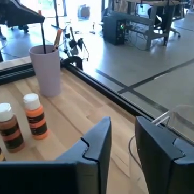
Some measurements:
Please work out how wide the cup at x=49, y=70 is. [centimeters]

6.8 cm

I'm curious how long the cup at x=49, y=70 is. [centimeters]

14.6 cm

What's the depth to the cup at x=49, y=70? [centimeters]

46.3 cm

